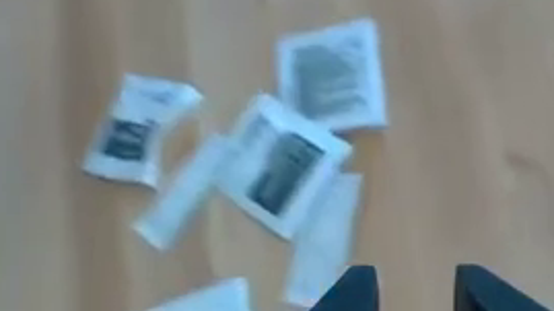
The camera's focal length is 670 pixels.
i need the depth for the surface at (x=235, y=283)
Report lengths in centimetres.
about 30.1 cm
i need the depth for the surface at (x=217, y=5)
Report lengths in centimetres.
about 36.6 cm
i need the depth for the surface at (x=5, y=106)
Report lengths in centimetres.
about 39.3 cm
i need the depth for the surface at (x=81, y=3)
Report lengths in centimetres.
about 40.3 cm
i need the depth for the surface at (x=56, y=155)
Report lengths in centimetres.
about 36.6 cm
i need the depth for the surface at (x=89, y=124)
Report lengths in centimetres.
about 36.6 cm
Camera distance of the surface at (x=470, y=101) (centimetres)?
about 29.2 cm
Can you measure the surface at (x=217, y=5) to the surface at (x=470, y=101) (centimetres)?
about 14.8 cm
